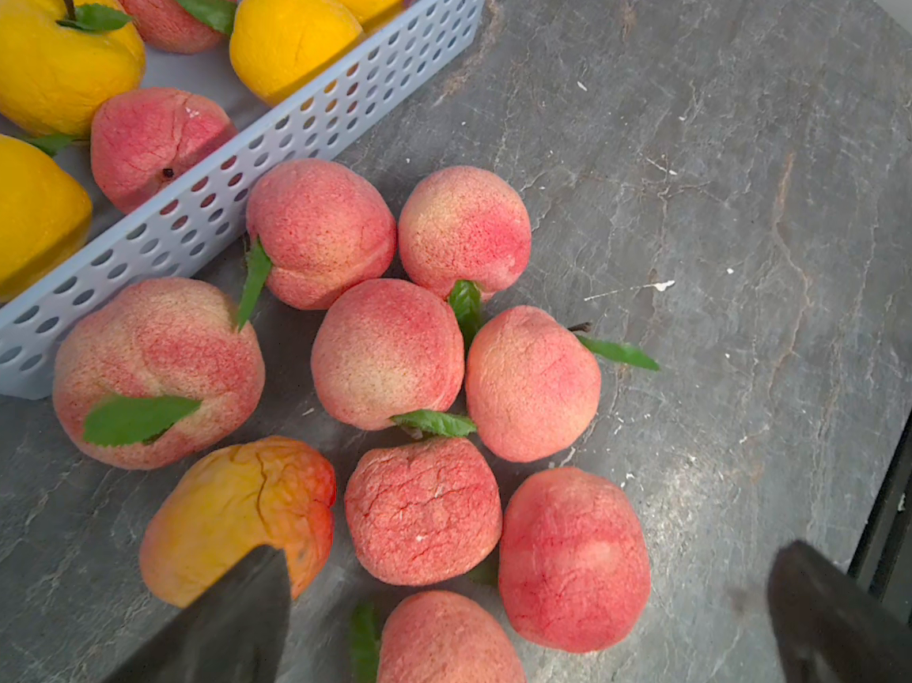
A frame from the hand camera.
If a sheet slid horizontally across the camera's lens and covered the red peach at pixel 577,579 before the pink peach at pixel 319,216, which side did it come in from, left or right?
right
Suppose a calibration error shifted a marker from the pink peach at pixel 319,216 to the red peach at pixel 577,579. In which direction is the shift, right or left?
right
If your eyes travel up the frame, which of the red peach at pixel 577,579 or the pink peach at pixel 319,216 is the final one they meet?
the pink peach
